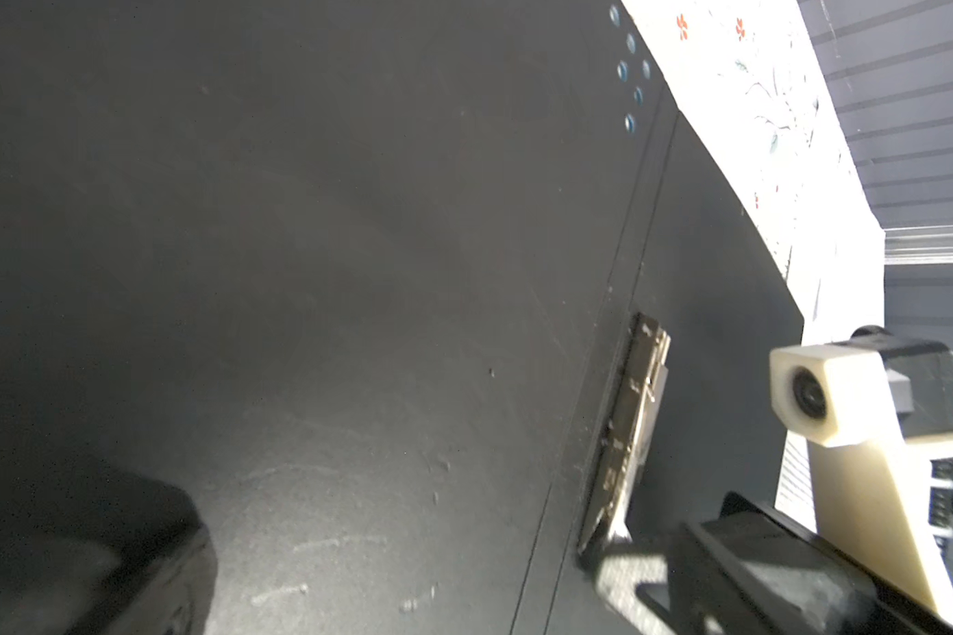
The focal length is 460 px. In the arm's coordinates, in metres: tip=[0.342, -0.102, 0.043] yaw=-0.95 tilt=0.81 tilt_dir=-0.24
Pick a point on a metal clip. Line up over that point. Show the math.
Metal clip: at (629, 418)
Going straight down, the gripper lands at: (358, 503)
Error right in the picture ≈ 0.127 m
Error up in the picture ≈ 0.002 m
Picture right, in the arm's axes = (cos(yaw), sin(yaw)) = (cos(-0.95), sin(-0.95)) = (0.582, -0.813)
Picture up, in the arm's axes = (-sin(yaw), cos(yaw)) = (0.813, 0.582)
Move = error right × picture right + error up × picture up = 0.127 × (0.582, -0.813) + 0.002 × (0.813, 0.582) = (0.076, -0.102) m
New position = tip + move = (0.342, -0.102) + (0.076, -0.102) = (0.418, -0.204) m
Length of the move = √(0.076² + (-0.102)²) = 0.127 m
Lined up before moving (within 0.02 m)? 0.127 ≥ 0.02, so no
